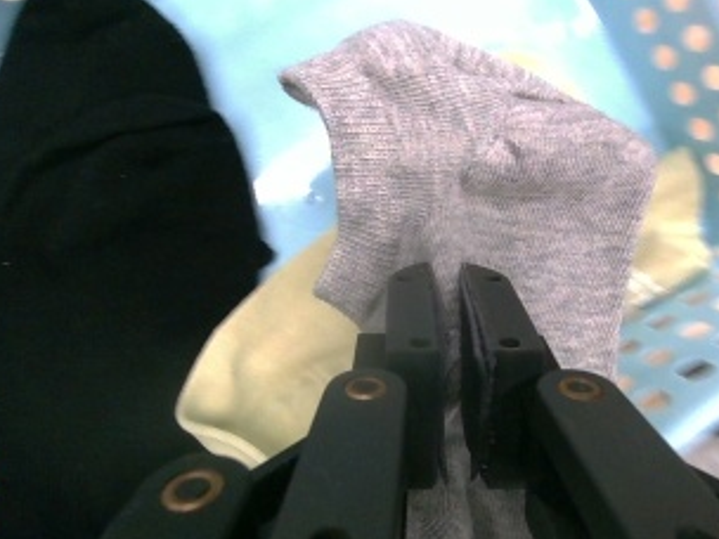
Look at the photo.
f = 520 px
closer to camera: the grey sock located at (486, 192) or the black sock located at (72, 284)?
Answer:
the grey sock
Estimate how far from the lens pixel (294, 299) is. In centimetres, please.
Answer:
Somewhere near 18.3 centimetres.
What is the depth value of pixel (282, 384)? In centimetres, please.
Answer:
That's 18.2 centimetres.
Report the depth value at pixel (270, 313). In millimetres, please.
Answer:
Around 182 millimetres.
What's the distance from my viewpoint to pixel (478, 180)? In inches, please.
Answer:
Roughly 4.9 inches.
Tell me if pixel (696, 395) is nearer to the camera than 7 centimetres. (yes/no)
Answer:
No.
